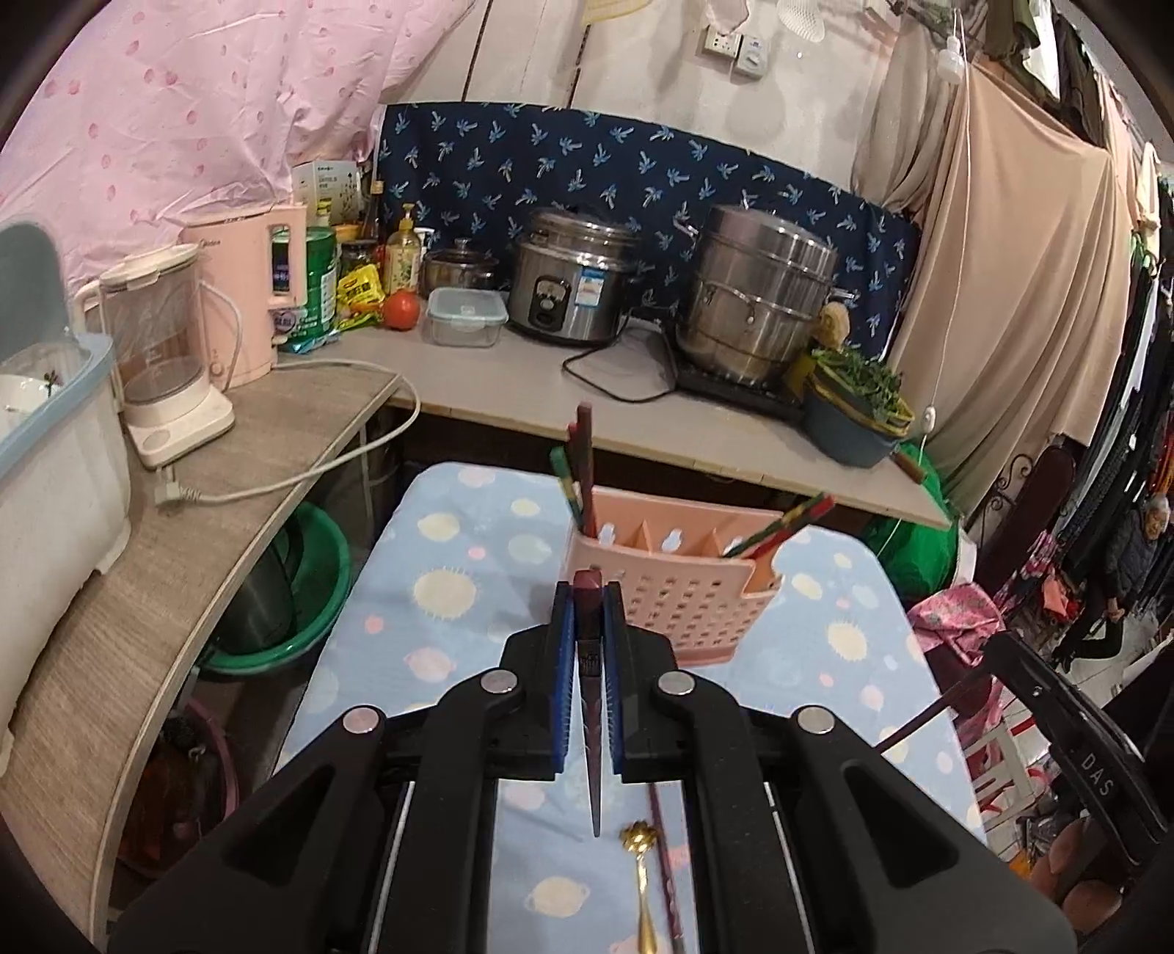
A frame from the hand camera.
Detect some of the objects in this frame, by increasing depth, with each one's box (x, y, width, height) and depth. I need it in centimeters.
1. pink plastic basket: [563, 488, 218, 178], 30.8 cm
2. pink electric kettle: [181, 203, 126, 187], 38.7 cm
3. green can: [288, 227, 50, 116], 59.8 cm
4. green plastic basin: [203, 502, 148, 175], 61.2 cm
5. stainless steel steamer pot: [677, 205, 161, 181], 68.9 cm
6. clear plastic food container: [422, 288, 86, 59], 73.2 cm
7. red tomato: [382, 289, 38, 42], 77.0 cm
8. silver rice cooker: [508, 208, 129, 136], 77.6 cm
9. yellow soap bottle: [384, 203, 39, 92], 84.7 cm

